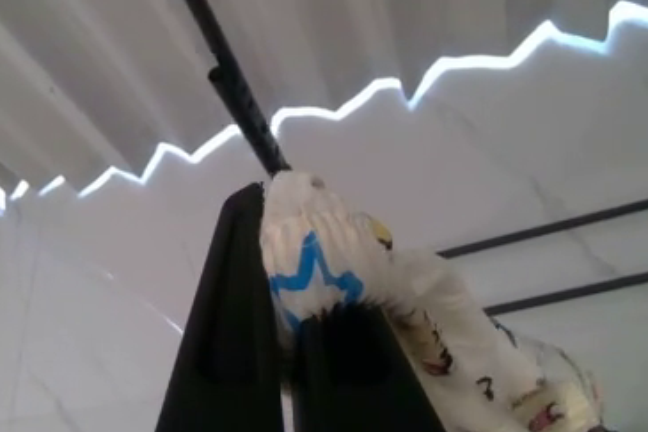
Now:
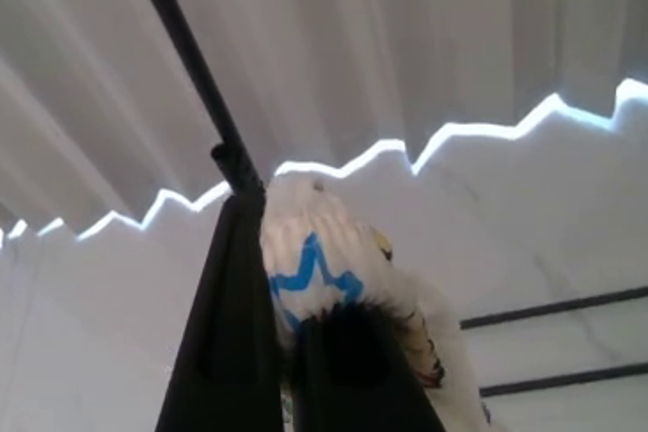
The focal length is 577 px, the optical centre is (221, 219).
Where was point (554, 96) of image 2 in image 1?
[548, 23]
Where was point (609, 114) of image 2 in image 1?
[603, 37]
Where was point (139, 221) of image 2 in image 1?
[138, 175]
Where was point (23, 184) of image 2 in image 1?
[23, 144]
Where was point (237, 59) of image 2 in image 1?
[228, 1]
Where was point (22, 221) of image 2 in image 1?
[23, 181]
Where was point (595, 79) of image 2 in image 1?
[588, 3]
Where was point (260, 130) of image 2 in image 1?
[254, 74]
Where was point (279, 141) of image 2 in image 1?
[275, 87]
